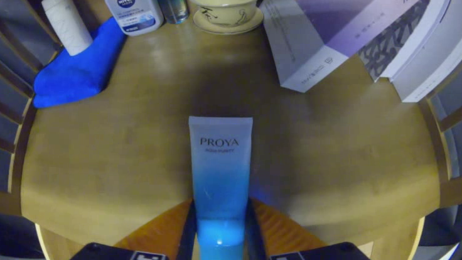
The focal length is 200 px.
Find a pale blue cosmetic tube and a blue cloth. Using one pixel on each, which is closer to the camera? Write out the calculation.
Pale blue cosmetic tube: pixel (215, 149), depth ~ 11.5 cm
Blue cloth: pixel (73, 79), depth ~ 18.7 cm
Comparison: 11.5 < 18.7
Answer: pale blue cosmetic tube
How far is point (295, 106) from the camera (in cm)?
17.4
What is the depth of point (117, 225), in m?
0.133
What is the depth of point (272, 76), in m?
0.191
